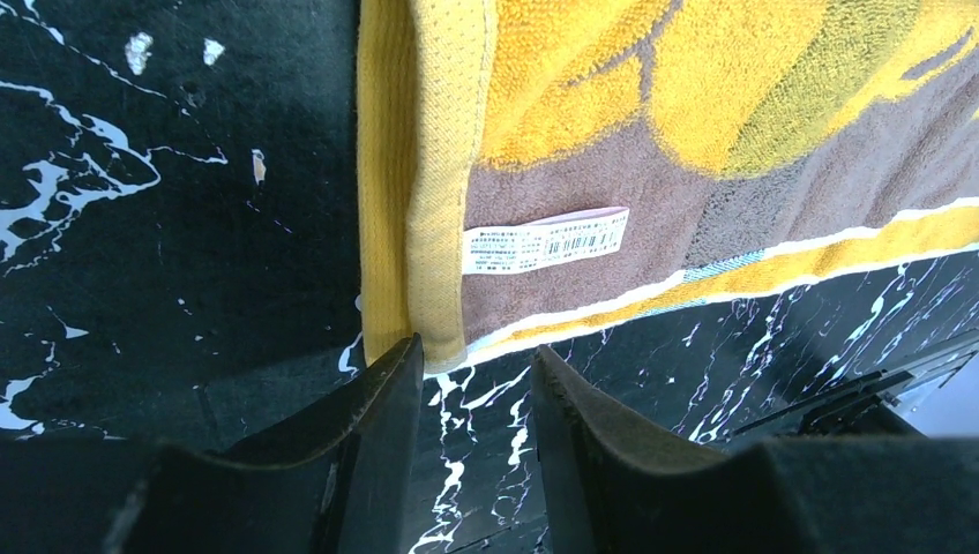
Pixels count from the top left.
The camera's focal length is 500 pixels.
how much to nudge the hand left or right for the white label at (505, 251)
Measure in millimeters.
9 millimeters to the right
How far into the scene is the white label, counting from the camera? Measure in millimeters.
142 millimeters
